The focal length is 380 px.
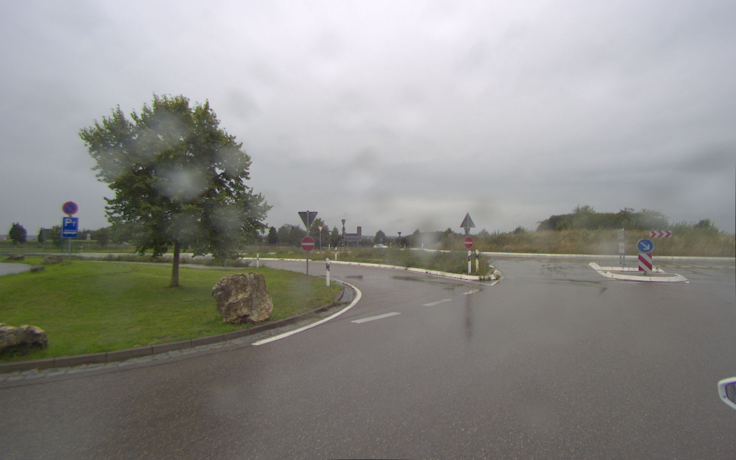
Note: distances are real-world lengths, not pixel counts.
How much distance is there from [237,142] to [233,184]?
1.28 metres

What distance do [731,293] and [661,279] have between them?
12.8 ft

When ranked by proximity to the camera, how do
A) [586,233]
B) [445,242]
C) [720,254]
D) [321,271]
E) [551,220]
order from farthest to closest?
[551,220] → [445,242] → [586,233] → [720,254] → [321,271]

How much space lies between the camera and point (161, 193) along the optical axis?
11.3m

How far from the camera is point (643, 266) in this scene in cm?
1677

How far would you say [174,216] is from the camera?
9.74 m

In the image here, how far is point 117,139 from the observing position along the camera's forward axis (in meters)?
10.7

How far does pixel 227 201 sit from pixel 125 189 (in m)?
3.05

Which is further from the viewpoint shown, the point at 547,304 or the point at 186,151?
the point at 186,151

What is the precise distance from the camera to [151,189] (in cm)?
1126

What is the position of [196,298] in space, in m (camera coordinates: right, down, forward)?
(-4.49, 1.63, 9.71)

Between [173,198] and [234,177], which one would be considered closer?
[173,198]

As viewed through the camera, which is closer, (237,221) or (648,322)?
(648,322)

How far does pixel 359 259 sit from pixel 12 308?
22645mm

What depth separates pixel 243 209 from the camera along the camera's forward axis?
42.4ft

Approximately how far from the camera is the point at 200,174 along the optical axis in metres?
11.2

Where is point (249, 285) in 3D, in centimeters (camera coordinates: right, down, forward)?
(-222, 94, 692)

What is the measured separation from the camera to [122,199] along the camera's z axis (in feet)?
33.7

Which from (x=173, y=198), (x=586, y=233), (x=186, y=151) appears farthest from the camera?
(x=586, y=233)

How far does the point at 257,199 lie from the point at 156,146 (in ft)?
11.5

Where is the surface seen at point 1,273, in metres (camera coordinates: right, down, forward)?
(-11.85, 1.26, 12.11)

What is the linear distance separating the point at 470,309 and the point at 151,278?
1483 cm

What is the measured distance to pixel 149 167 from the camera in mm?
11349
